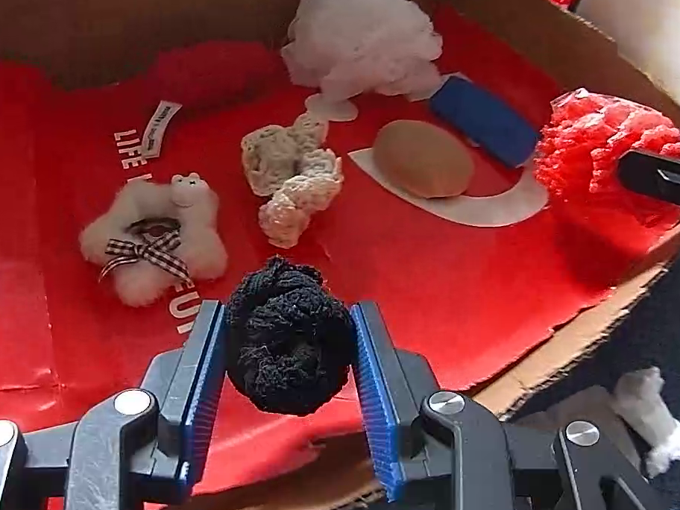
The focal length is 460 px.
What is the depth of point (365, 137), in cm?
25.2
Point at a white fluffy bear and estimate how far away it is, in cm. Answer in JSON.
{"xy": [184, 201], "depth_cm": 18.7}
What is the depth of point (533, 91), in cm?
28.7
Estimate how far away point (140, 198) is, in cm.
19.1
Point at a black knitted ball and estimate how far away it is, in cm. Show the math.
Position in the image: (291, 339)
Edges: (231, 379), (338, 300)
Span in pixels = sqrt((338 - 231)^2 + (379 - 300)^2) = 133 px
Real span ≈ 3.4 cm
Depth = focal length * real span / span in pixels = 460 * 3.4 / 133 = 11.8 cm
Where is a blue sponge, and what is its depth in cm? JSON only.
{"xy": [461, 104], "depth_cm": 26.9}
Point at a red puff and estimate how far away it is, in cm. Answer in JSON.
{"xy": [590, 130], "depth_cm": 17.3}
